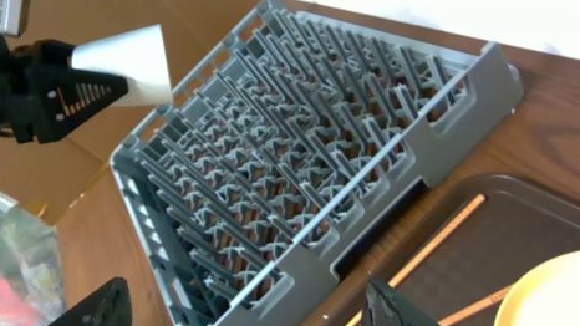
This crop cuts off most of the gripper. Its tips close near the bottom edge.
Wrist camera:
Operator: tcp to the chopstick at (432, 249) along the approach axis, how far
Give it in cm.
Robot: 28.3 cm.
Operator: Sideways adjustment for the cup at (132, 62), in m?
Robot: Left by 0.098 m.
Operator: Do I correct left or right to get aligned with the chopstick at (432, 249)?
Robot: Right.
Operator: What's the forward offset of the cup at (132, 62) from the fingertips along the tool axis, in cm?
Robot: 29.1 cm.
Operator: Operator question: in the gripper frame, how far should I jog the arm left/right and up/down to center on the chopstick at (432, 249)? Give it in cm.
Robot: Right by 20.2 cm, then down by 18.8 cm.
